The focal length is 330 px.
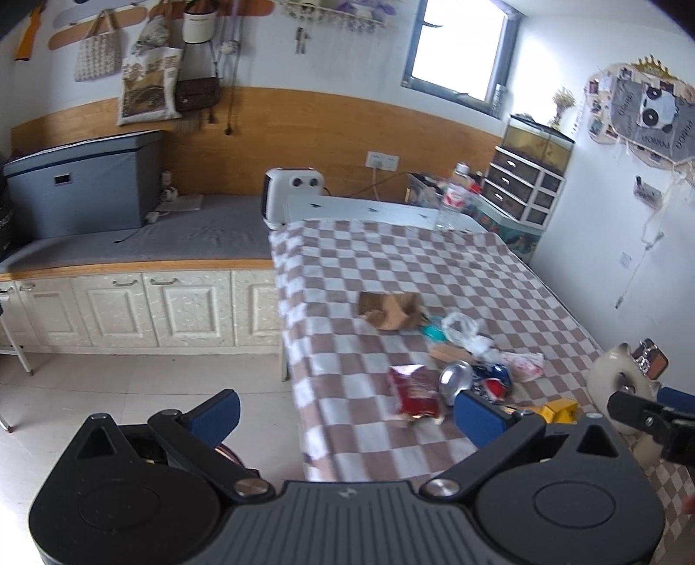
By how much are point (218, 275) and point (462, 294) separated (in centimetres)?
82.7

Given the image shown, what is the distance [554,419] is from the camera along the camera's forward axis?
32.5 cm

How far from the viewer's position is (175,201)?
4.192 feet

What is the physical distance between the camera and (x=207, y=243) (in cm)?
104.8

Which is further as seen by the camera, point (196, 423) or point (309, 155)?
point (309, 155)

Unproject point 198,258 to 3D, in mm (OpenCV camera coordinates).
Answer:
(-495, -197, 992)

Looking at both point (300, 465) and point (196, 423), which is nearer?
point (196, 423)

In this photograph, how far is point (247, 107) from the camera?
1174mm

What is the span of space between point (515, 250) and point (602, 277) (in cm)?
45.7

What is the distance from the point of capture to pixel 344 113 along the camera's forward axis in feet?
4.282

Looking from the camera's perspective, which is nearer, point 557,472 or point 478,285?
point 557,472

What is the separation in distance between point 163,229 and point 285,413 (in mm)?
860

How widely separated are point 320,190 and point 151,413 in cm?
108.8

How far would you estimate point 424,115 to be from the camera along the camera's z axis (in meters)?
1.382

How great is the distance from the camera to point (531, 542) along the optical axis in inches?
1.53

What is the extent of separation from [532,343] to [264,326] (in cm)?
100.6

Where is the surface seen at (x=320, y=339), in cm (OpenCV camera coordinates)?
(-3.8, 3.2, 47.6)

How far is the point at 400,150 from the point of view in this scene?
148.3cm

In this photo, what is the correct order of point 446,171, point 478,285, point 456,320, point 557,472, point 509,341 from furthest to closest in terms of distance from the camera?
point 446,171, point 478,285, point 509,341, point 456,320, point 557,472

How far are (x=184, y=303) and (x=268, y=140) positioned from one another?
82.6cm

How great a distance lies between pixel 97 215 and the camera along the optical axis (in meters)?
0.958

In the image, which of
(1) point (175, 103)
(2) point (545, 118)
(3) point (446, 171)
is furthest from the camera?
(3) point (446, 171)

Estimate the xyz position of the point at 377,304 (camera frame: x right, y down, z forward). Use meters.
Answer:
(0.049, -0.021, 0.519)
